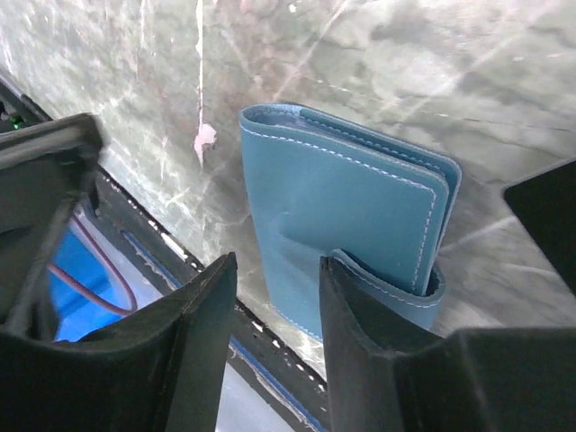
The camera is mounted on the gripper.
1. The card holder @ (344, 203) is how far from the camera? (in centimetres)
12.6
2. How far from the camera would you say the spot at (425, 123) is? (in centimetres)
11.0
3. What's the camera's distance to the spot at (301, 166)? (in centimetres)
12.9
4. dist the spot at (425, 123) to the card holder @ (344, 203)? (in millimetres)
34
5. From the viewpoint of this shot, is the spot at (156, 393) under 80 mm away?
Yes
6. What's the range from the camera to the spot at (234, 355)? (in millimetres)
341
